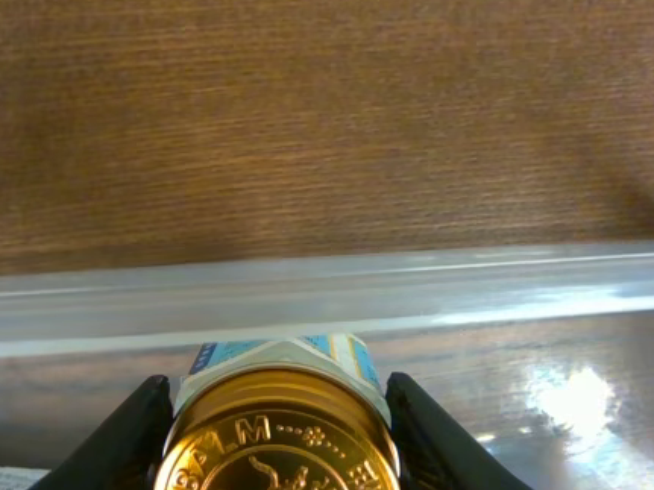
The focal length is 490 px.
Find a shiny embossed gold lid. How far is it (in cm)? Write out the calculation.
Location: (276, 437)
Edges: (172, 433), (386, 433)
Apparent size = 386 - 172 = 214 px
Actual size ≈ 3.3 cm
Distance = focal length * actual size / apparent size = 490 * 3.3 / 214 = 7.6 cm
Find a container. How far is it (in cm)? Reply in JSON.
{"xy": [583, 348], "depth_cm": 17.0}
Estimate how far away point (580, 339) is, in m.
0.170
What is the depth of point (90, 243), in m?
0.151
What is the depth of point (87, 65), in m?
0.148
